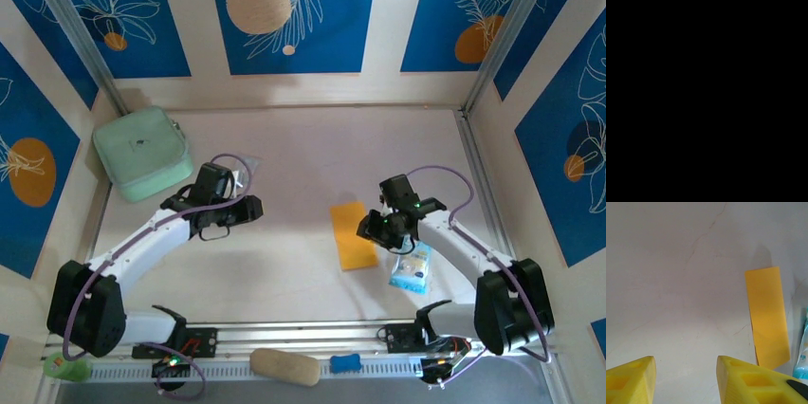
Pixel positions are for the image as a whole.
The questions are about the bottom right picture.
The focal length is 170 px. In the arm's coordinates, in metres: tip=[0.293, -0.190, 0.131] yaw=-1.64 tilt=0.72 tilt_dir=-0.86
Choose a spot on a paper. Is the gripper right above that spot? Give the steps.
Paper: pixel (767, 316)
Going straight down, the gripper lands at: (632, 336)
Gap right in the picture ≈ 0.259 m
Gap up in the picture ≈ 0.014 m
Picture right, in the arm's axes = (cos(yaw), sin(yaw)) = (cos(-1.64), sin(-1.64)) = (-0.069, -0.998)
Picture up, in the arm's axes = (-sin(yaw), cos(yaw)) = (0.998, -0.069)
Move = gap right * picture right + gap up * picture up = 0.259 * (-0.069, -0.998) + 0.014 * (0.998, -0.069) = (-0.004, -0.259) m
Target = tip + move = (0.293, -0.190) + (-0.004, -0.259) = (0.289, -0.449) m
Distance to move = sqrt((-0.004)^2 + (-0.259)^2) = 0.259 m
Lined up (within 0.02 m)? 0.259 >= 0.02, so no
